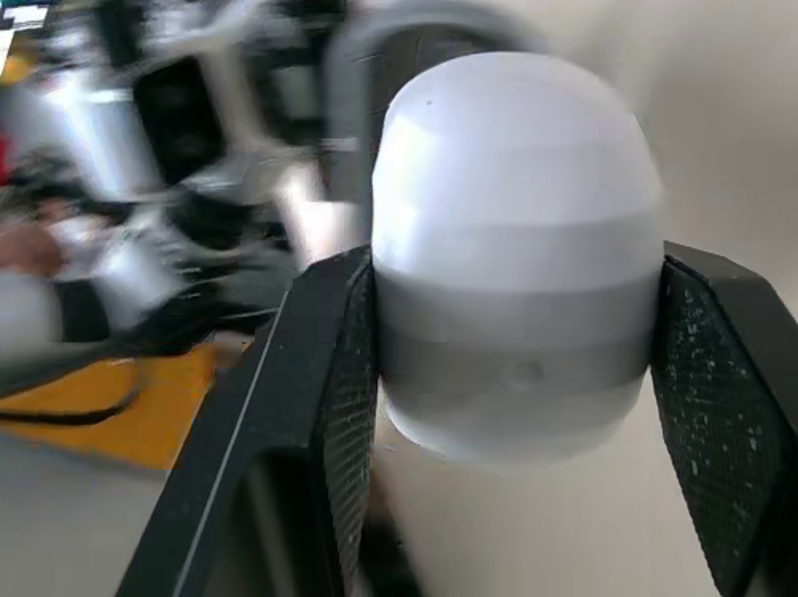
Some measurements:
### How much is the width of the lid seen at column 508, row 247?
about 40mm

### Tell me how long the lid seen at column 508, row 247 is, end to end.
about 59mm

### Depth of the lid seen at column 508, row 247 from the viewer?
about 77mm

